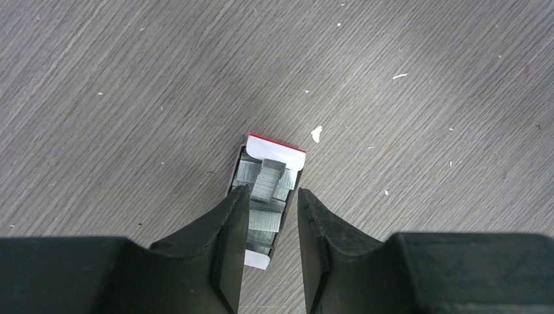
How far is the surface at x=371, y=72 from the surface at x=279, y=261 in cm? Answer in JSON.
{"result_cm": 13.7}
Say the depth of the surface at x=315, y=244. Report lengths in cm. Answer in JSON.
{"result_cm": 7.5}
If I'm looking through this camera, how far away is the surface at x=249, y=148 in cm? Answer in JSON.
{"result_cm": 15.8}
How far is the surface at x=371, y=72 from me, looking through this camera in cm? Answer in JSON.
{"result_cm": 17.8}
Depth to the surface at x=279, y=261, please. Report lengths in cm. Answer in JSON.
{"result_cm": 18.9}
Give the depth of the surface at x=320, y=107 relative to the camera. Report lengths in cm. Answer in JSON.
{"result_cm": 17.8}
